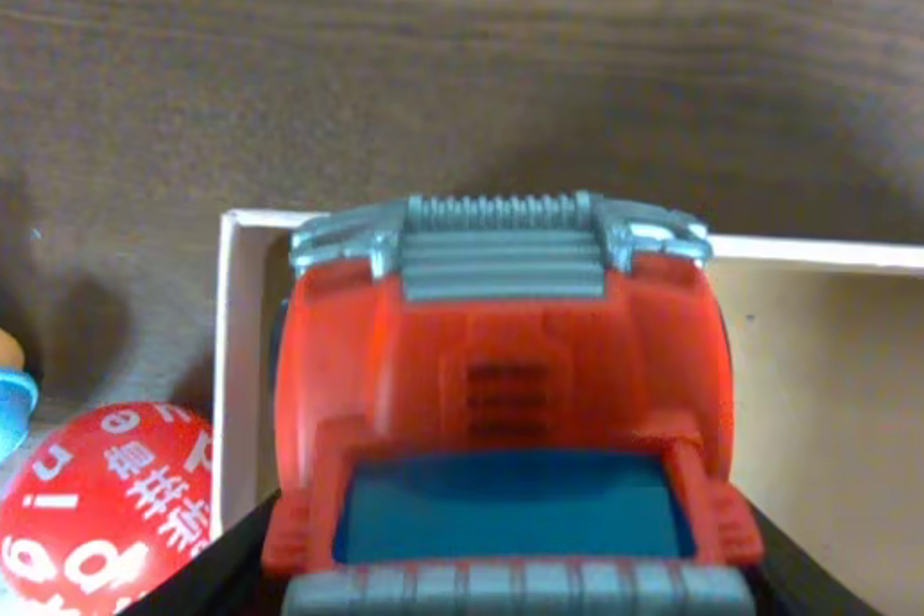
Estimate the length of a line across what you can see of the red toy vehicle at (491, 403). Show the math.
Physical size ~ 5.9 cm
Endpoints: (276, 403), (731, 403)
Apparent size = 731 - 276 = 455 px
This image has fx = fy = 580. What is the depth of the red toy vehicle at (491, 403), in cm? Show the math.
Distance from the camera = focal length * physical size / apparent size = 580 * 5.9 / 455 = 7.5 cm
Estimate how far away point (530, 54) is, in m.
0.189
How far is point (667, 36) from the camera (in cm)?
18.3
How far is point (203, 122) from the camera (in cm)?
20.5
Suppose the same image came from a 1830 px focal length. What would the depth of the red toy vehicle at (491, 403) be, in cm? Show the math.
Distance from the camera = focal length * physical size / apparent size = 1830 * 5.9 / 455 = 23.7 cm
